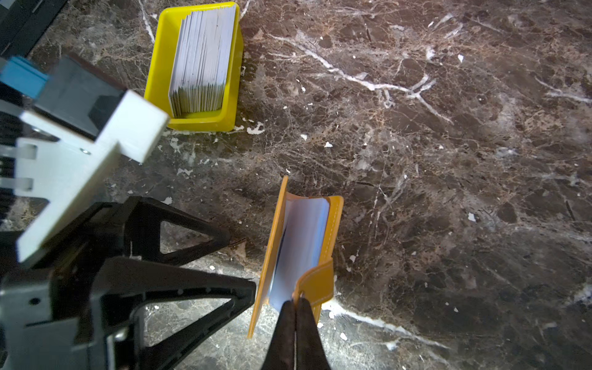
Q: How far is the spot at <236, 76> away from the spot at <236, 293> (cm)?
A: 21 cm
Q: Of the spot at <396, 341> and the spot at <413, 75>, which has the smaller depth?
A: the spot at <396, 341>
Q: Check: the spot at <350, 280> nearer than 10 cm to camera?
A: no
